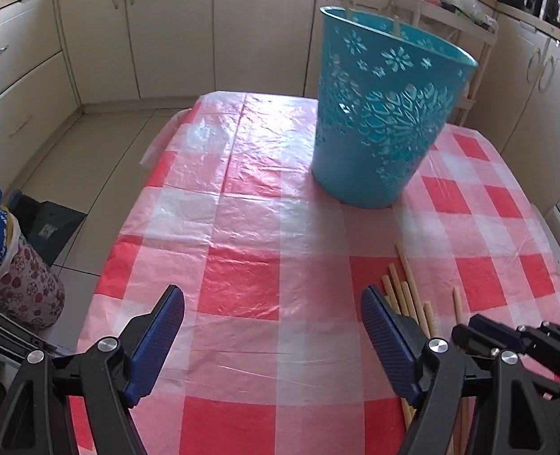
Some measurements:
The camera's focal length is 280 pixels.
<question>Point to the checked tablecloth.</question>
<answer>(246, 284)</answer>
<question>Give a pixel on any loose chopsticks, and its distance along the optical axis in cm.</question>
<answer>(405, 293), 19.7 centimeters</answer>
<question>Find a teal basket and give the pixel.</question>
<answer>(385, 113)</answer>
